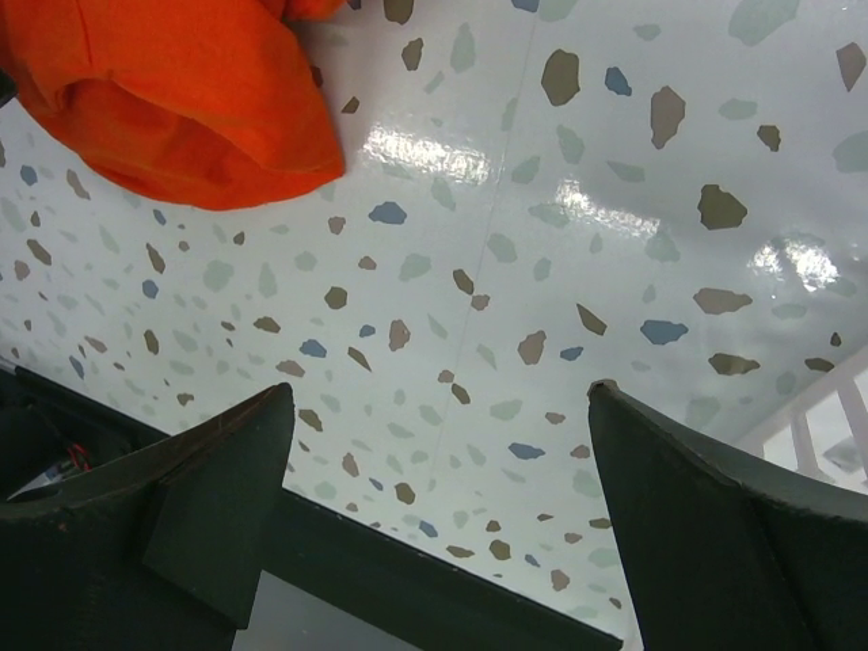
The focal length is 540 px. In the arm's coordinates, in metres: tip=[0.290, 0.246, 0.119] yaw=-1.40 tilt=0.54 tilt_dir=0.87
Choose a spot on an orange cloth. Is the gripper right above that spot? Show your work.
Orange cloth: at (187, 101)
Going straight down, the gripper lands at: (530, 269)
Error right in the picture ≈ -0.116 m
Error up in the picture ≈ 0.072 m
Picture right, in the arm's axes = (cos(yaw), sin(yaw)) = (cos(-1.40), sin(-1.40)) = (0.170, -0.985)
Picture up, in the arm's axes = (-sin(yaw), cos(yaw)) = (0.985, 0.170)
Move = error right * picture right + error up * picture up = -0.116 * (0.170, -0.985) + 0.072 * (0.985, 0.170) = (0.051, 0.127) m
New position = tip + move = (0.290, 0.246) + (0.051, 0.127) = (0.341, 0.373) m
Distance to move = sqrt(0.051^2 + 0.127^2) = 0.137 m
Lined up (within 0.02 m)? 0.137 >= 0.02, so no
